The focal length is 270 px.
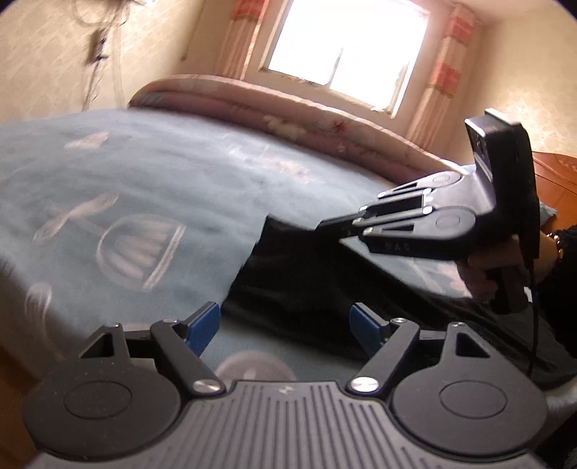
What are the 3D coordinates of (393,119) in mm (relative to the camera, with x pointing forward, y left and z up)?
(2368, -1094, 1257)

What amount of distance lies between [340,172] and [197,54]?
222.4 cm

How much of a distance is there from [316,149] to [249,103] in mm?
349

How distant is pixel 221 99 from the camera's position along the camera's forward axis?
1026 millimetres

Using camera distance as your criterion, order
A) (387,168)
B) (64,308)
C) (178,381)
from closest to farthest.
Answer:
(178,381) → (64,308) → (387,168)

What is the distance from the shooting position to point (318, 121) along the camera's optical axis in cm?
104.6

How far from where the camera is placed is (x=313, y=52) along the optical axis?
2.226 meters

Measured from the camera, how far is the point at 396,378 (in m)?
0.065

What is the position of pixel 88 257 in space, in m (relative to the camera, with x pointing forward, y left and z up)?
(0.189, 0.172, -0.012)

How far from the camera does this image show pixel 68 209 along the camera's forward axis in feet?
0.743

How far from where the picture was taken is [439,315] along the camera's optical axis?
0.780 feet

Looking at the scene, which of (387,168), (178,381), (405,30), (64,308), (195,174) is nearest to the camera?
(178,381)

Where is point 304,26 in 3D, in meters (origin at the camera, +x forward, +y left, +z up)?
(2.081, -0.195, 2.209)

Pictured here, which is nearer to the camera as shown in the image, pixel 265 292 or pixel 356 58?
pixel 265 292

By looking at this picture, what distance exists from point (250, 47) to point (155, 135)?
219.4 centimetres

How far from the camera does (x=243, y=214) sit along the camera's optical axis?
34.2cm

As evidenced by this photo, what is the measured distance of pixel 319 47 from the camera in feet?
7.193

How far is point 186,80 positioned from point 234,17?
1.687 metres

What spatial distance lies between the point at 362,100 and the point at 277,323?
282.4 centimetres

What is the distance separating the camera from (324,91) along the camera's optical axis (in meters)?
2.319

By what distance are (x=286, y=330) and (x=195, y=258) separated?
107 mm
